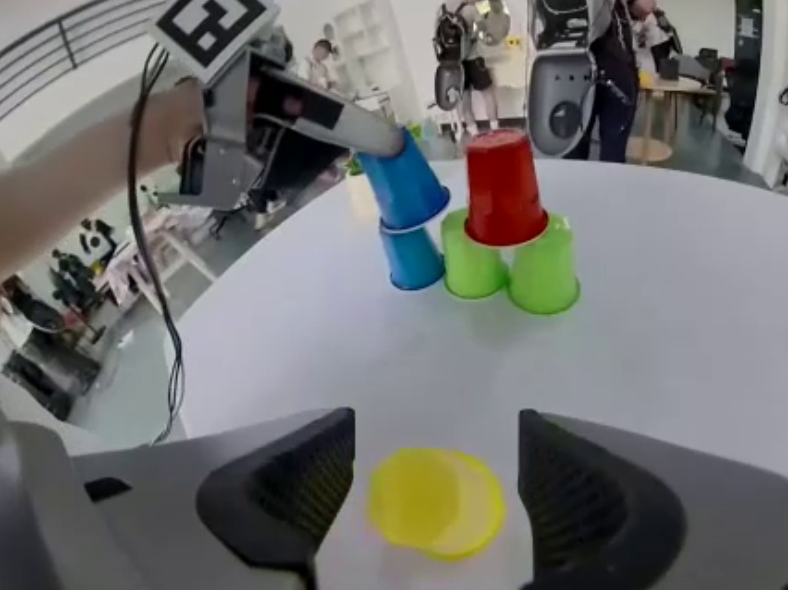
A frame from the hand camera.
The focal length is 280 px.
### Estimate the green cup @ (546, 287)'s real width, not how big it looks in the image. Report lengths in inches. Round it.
I'd say 2 inches.

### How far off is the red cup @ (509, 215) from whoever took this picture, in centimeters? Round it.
20 centimeters or so.

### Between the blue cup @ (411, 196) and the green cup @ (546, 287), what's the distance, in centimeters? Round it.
14 centimeters or so.

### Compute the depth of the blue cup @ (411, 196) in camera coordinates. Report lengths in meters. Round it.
Approximately 0.22 meters.

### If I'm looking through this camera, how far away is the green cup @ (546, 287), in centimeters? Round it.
About 25 centimeters from the camera.

